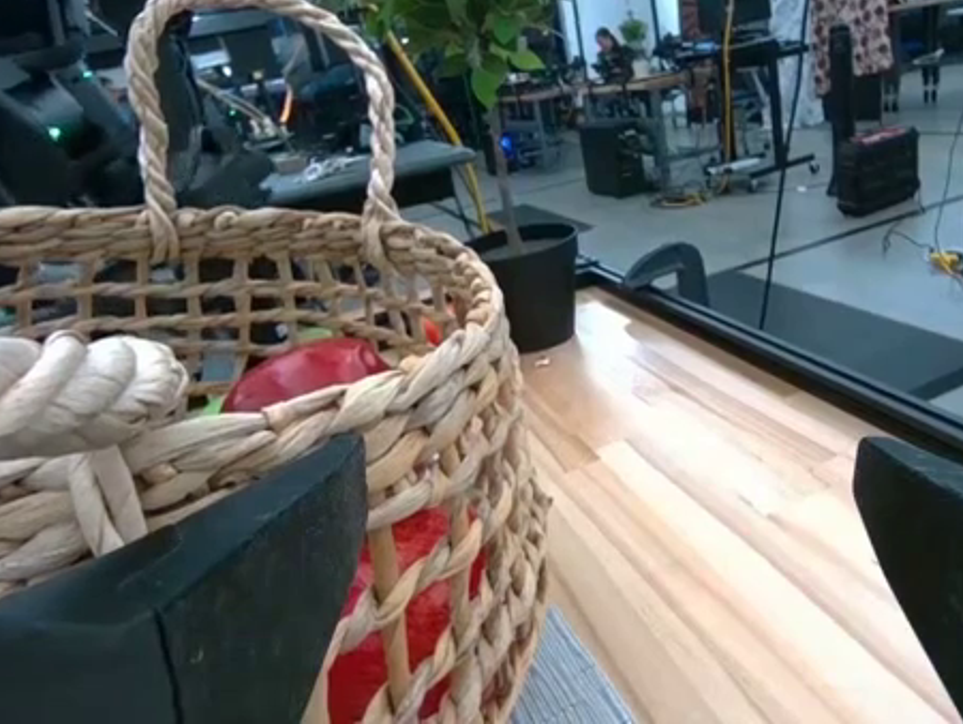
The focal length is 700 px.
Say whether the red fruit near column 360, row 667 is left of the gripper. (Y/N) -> Y
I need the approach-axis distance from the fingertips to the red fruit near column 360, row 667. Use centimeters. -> 2 centimeters
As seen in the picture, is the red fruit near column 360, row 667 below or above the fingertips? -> below
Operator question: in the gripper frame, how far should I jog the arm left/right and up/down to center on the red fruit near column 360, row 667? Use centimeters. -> left: 5 centimeters, then down: 6 centimeters
